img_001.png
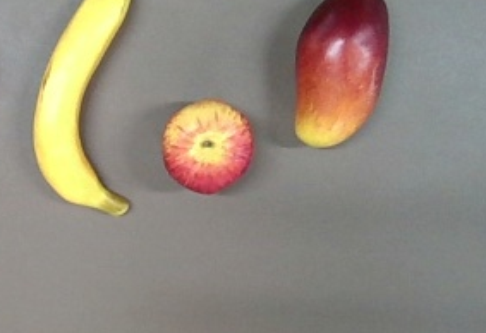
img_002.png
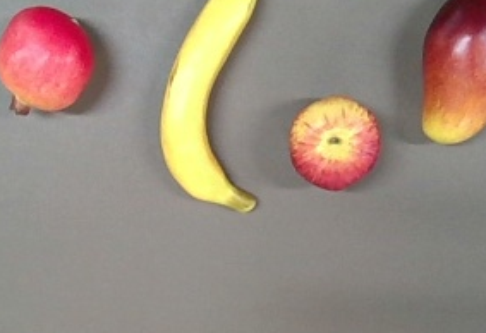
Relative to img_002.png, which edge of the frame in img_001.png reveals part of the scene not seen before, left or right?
right
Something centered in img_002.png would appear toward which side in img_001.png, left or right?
left
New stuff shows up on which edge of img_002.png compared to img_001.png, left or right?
left
